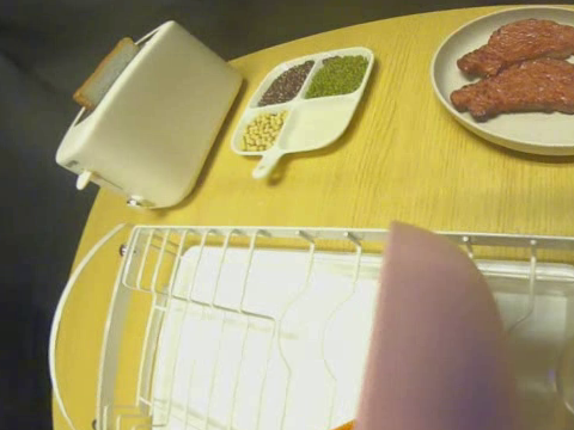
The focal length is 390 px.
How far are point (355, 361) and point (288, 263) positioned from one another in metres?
0.10

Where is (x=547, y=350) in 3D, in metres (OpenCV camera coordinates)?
(0.139, 0.084, 0.166)

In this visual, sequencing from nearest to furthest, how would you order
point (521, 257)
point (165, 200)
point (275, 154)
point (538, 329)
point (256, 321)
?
point (538, 329) < point (521, 257) < point (256, 321) < point (275, 154) < point (165, 200)

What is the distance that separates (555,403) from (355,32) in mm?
484

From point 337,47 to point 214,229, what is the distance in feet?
1.02

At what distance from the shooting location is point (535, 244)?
0.15m

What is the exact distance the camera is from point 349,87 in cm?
36.3

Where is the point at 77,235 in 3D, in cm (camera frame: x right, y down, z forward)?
(-47.9, 3.0, 79.0)

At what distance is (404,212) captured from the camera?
0.908 ft

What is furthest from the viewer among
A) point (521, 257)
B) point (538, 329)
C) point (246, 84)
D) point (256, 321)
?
point (246, 84)

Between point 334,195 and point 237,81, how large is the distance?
266 mm

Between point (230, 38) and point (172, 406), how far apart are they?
0.55 metres

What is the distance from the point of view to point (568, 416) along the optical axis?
141 millimetres

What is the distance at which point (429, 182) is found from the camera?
27.6 centimetres

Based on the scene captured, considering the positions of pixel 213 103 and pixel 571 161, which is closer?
pixel 571 161

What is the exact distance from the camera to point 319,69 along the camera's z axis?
41.1 cm

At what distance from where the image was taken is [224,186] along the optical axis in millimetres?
420

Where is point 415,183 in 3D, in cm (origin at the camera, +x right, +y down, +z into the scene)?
(9.5, -2.9, 28.3)

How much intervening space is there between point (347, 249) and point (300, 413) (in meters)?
0.14

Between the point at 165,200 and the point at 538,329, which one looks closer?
the point at 538,329

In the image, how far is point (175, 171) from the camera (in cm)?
41.9

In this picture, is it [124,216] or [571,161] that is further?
[124,216]

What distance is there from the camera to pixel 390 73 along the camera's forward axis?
0.36 meters
